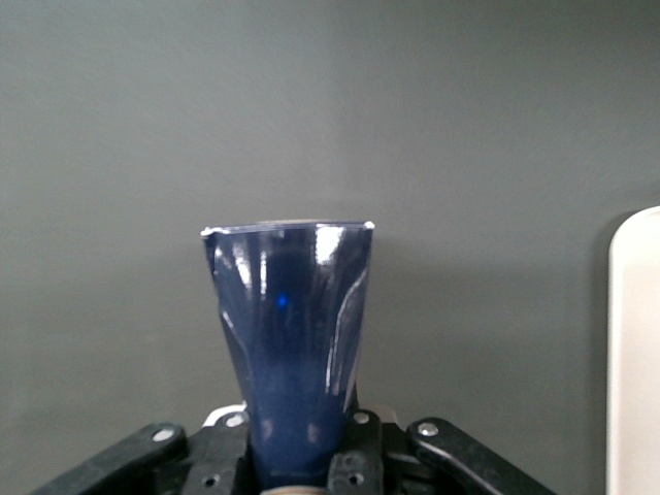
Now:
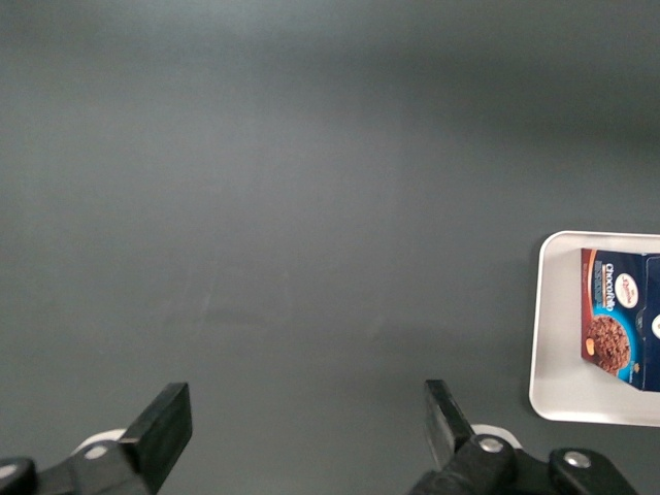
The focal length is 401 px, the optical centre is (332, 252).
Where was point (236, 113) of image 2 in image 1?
out of view
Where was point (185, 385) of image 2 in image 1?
on the gripper
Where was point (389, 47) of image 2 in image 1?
out of view
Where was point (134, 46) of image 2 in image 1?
out of view
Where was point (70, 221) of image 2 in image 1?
out of view
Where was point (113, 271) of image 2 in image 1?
out of view
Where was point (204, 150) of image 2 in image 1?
out of view
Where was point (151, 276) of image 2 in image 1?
out of view
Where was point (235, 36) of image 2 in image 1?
out of view
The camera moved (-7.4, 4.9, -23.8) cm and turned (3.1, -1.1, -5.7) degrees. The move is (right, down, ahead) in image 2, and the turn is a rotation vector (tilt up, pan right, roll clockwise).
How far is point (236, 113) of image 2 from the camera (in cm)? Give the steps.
In image 1: out of view, so can't triangulate
Depth ≈ 49.7 cm
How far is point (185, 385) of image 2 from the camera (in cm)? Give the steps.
In image 1: it moves with the camera, so can't triangulate
Depth ≈ 14.6 cm
